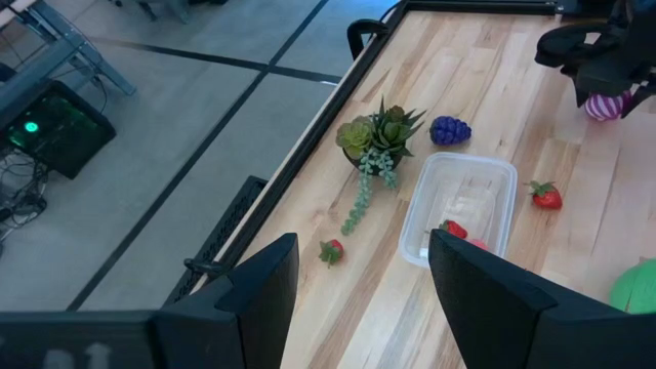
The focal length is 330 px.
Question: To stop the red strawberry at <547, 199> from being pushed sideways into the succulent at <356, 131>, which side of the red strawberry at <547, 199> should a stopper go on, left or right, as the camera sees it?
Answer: left

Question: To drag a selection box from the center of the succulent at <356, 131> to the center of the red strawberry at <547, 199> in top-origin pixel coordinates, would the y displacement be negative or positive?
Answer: positive

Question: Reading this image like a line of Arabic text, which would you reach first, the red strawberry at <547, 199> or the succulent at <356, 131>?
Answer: the red strawberry

